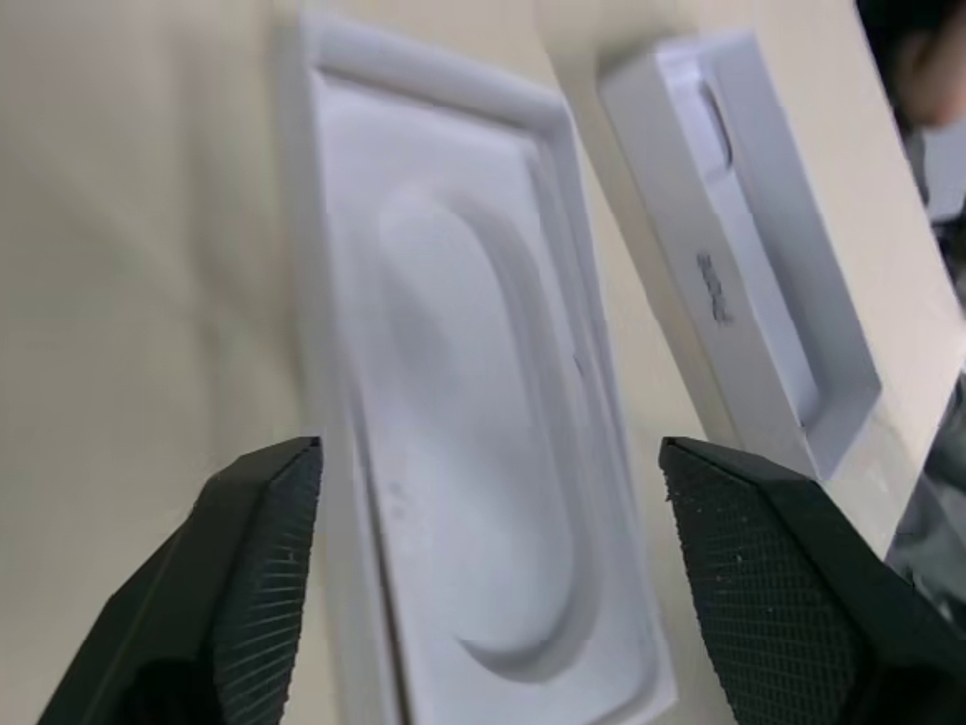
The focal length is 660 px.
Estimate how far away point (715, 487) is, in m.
0.086
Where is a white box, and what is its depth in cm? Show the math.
Location: (745, 317)
Edges: (673, 42), (823, 479)
Span in pixels = √((823 - 673)² + (479 - 42)²) = 462 px
Real span ≈ 18.6 cm
Distance = focal length × real span / span in pixels = 660 × 18.6 / 462 = 26.6 cm
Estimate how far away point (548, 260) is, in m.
0.203
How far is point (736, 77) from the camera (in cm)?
28.7
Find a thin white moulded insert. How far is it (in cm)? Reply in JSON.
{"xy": [502, 649], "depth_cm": 16.8}
